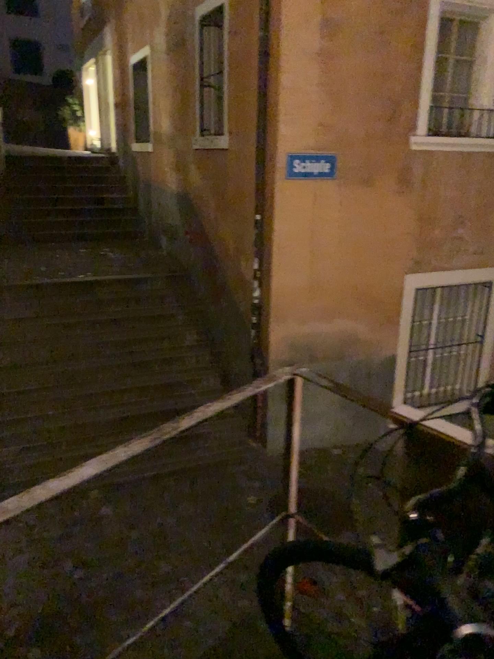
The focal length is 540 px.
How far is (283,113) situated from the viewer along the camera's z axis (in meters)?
4.63

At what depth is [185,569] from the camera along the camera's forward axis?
3.97 metres

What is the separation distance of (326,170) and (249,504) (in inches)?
120

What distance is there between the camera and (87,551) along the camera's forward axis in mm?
4055

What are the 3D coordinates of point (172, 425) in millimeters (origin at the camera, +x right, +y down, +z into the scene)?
(-156, 217, 1153)

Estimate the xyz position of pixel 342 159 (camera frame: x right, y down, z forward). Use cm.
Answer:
(87, -147, 491)

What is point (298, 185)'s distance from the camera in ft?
15.9

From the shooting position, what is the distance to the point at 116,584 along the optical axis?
3764 millimetres

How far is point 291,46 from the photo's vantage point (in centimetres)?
450

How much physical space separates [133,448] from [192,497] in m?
4.00

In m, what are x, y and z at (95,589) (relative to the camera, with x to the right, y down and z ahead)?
(-1.03, 1.82, 3.70)

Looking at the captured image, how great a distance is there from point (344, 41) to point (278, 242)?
5.80ft

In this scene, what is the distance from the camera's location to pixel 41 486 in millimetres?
892

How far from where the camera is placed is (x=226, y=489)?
4969 mm

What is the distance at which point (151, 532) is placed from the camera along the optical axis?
4.30 metres
